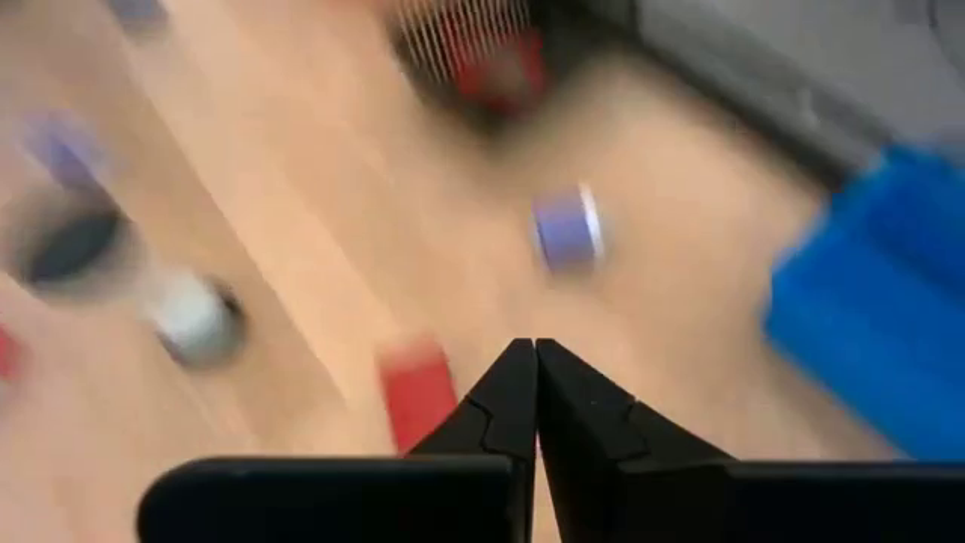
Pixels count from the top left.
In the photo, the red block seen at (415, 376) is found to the left of the gripper.
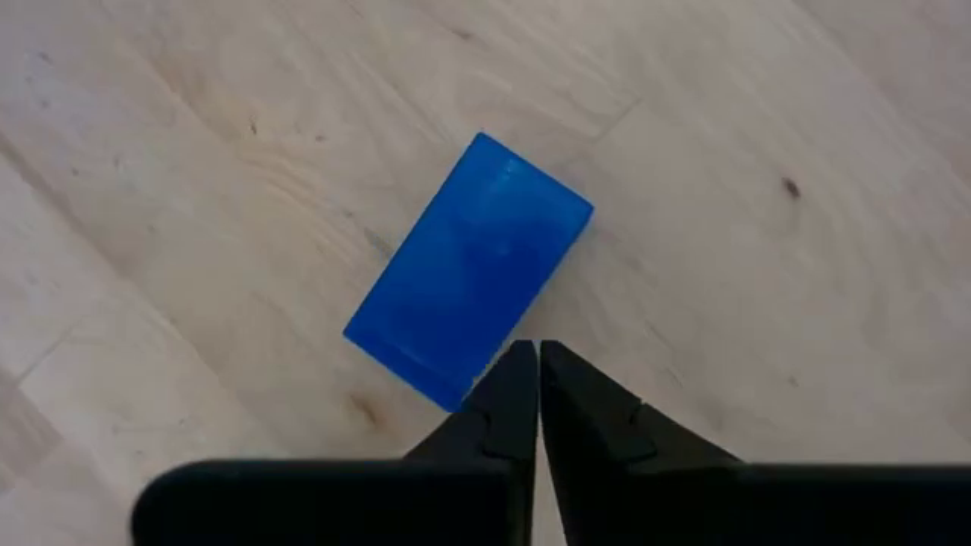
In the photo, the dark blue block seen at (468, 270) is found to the left of the gripper.
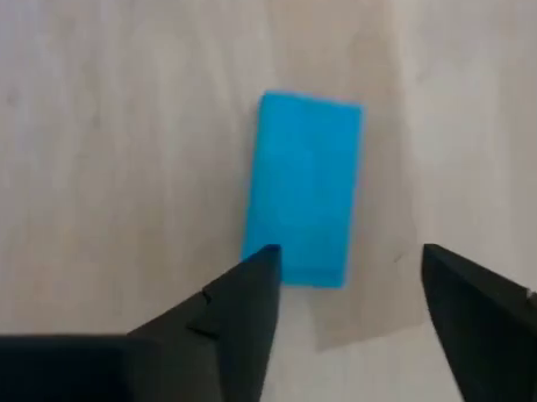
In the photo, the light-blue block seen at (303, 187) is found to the left of the gripper.
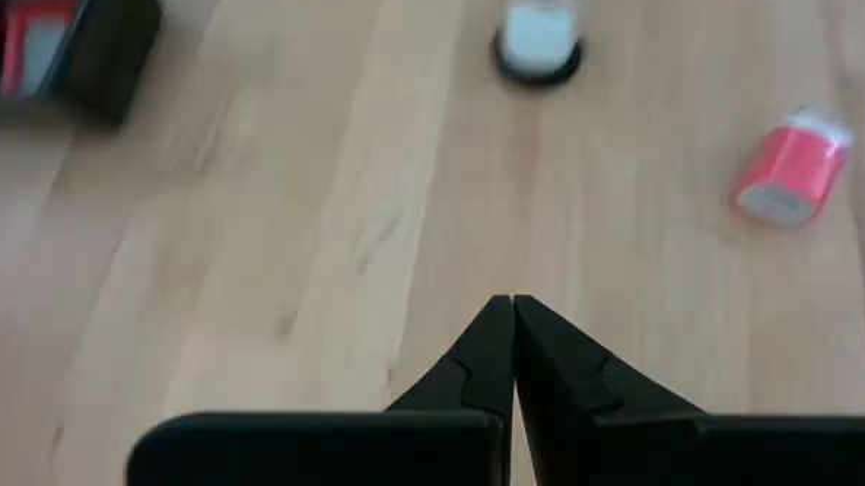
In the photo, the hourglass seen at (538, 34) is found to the right of the gripper.
